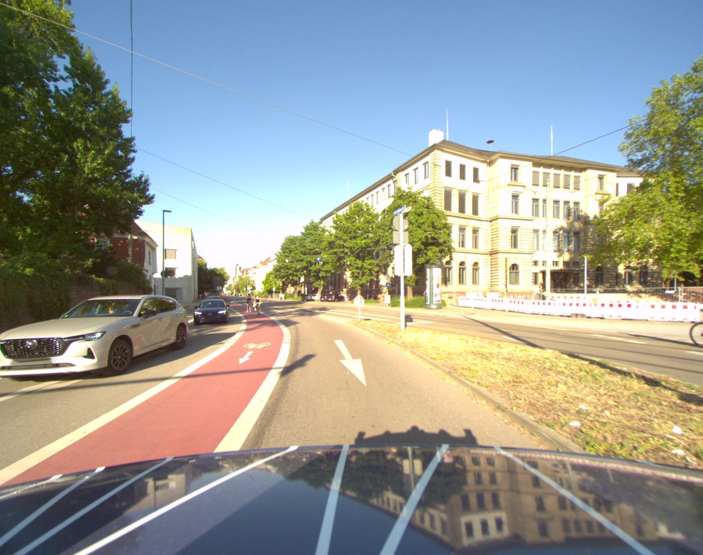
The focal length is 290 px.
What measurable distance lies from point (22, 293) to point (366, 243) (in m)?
31.7

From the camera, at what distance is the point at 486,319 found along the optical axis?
18650 millimetres

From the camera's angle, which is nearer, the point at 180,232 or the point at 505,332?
the point at 505,332

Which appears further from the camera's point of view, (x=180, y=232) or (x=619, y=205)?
(x=180, y=232)

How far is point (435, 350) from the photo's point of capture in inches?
299

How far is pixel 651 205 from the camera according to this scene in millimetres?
25280

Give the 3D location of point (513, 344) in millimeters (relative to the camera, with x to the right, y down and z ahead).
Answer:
(5259, 2181, 9481)

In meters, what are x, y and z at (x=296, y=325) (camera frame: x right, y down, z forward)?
(-3.00, 2.62, 15.69)

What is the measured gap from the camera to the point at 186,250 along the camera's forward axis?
52883 mm

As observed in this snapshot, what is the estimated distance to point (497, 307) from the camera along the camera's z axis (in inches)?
1038

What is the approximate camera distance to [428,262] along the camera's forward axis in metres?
32.2

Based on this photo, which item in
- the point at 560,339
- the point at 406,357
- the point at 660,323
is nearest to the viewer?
the point at 406,357

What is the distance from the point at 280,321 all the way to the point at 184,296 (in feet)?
141

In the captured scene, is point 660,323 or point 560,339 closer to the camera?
point 560,339

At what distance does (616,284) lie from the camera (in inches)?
1808

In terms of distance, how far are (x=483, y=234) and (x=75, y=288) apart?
4104 cm

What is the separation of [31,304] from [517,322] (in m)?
23.3

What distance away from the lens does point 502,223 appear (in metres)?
38.9

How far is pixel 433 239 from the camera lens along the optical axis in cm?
3321

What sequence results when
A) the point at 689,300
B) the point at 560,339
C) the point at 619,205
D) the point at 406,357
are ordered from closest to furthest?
the point at 406,357
the point at 560,339
the point at 619,205
the point at 689,300

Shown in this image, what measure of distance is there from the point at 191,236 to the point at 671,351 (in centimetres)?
5985

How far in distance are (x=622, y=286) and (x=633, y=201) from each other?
1066 inches

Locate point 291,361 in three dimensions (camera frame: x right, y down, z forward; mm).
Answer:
(-1518, 2152, 7283)
